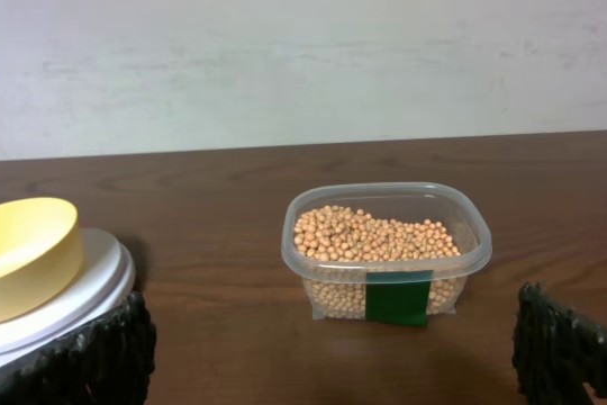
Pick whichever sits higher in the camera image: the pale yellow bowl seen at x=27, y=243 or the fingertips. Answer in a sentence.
In the camera image, the pale yellow bowl seen at x=27, y=243 appears higher than the fingertips.
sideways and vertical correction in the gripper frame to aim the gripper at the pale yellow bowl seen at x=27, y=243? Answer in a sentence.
It's 26.8 centimeters left and 9.7 centimeters down in the gripper's frame.
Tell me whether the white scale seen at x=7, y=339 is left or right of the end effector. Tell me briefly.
Left, that's it.
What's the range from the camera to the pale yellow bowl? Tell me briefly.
32.2 centimeters.
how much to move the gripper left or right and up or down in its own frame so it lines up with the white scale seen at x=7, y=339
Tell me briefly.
The gripper should go 23.2 centimeters left and 12.9 centimeters down.
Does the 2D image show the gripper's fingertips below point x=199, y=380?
No.
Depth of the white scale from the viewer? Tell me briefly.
Its depth is about 26.2 centimeters.
